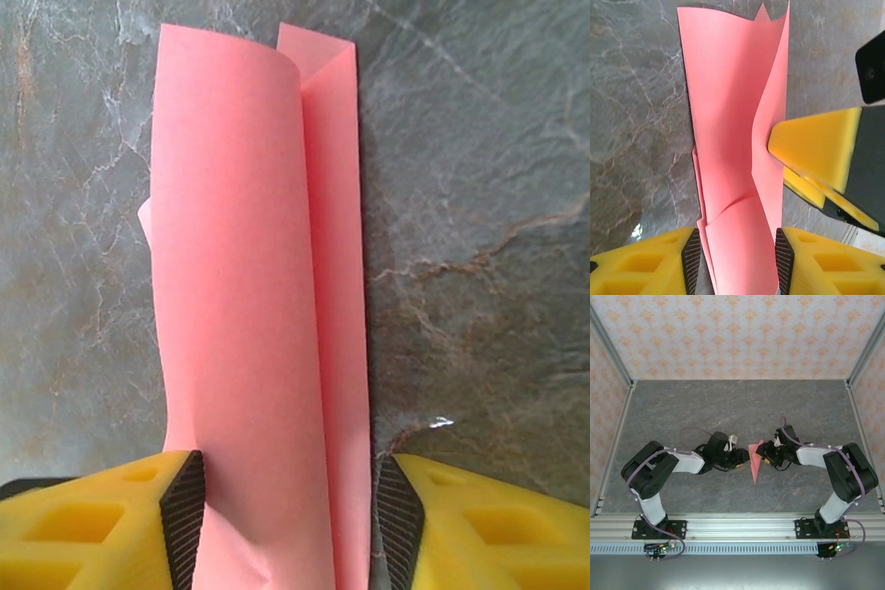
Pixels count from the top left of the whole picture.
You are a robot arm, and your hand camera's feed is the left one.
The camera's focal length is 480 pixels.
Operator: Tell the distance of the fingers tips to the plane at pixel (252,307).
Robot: Roughly 0.035 m.
